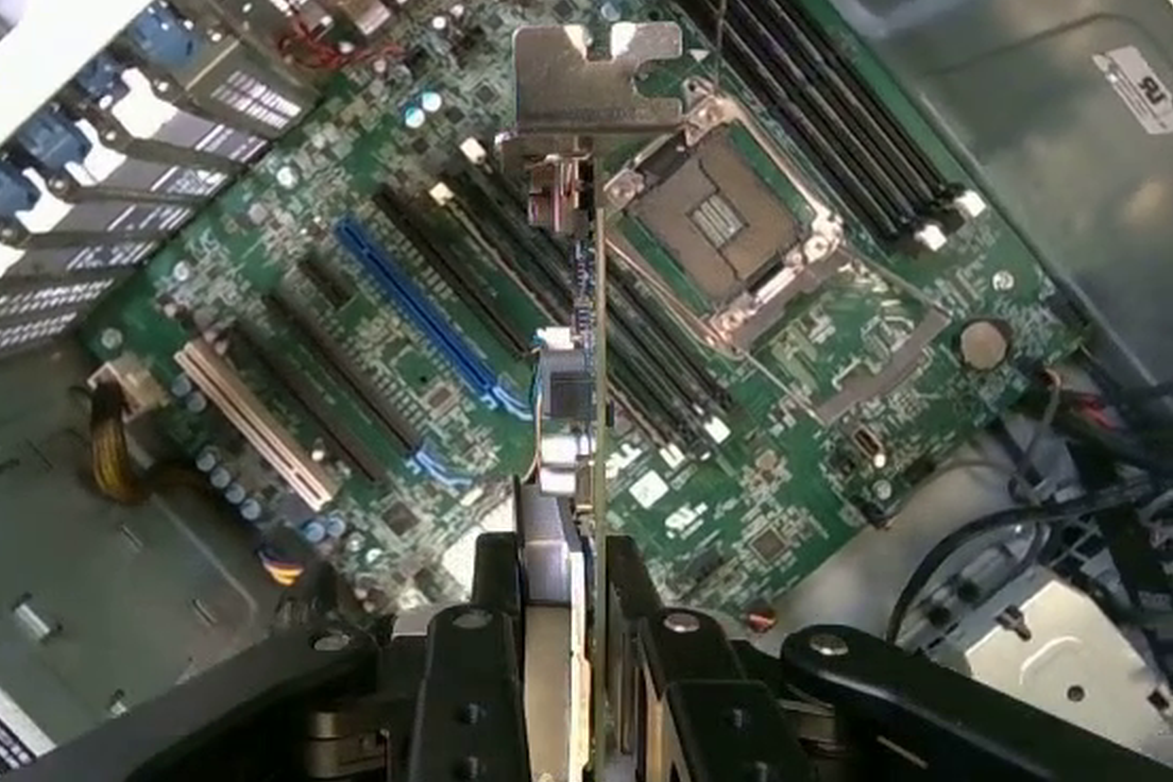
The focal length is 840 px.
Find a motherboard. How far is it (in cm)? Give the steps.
Pixel: (827, 309)
Endpoints: (309, 545), (857, 40)
Span in the image = √((857 − 309)² + (545 − 40)²) = 745 px
Physical span ≈ 30.5 cm
Distance = focal length × physical span / span in the image = 840 × 30.5 / 745 = 34.4 cm
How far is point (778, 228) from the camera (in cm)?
34.0
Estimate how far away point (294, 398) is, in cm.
33.9
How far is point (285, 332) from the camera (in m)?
0.347
